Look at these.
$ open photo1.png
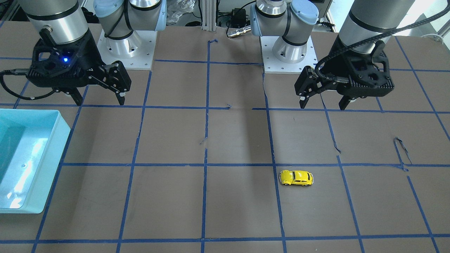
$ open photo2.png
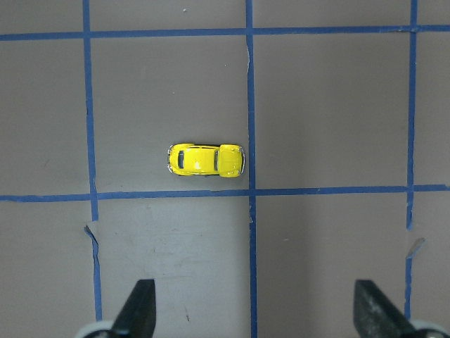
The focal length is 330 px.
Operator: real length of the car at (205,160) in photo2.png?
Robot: Approximately 11.7 cm
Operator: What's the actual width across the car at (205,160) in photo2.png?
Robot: Approximately 4.5 cm
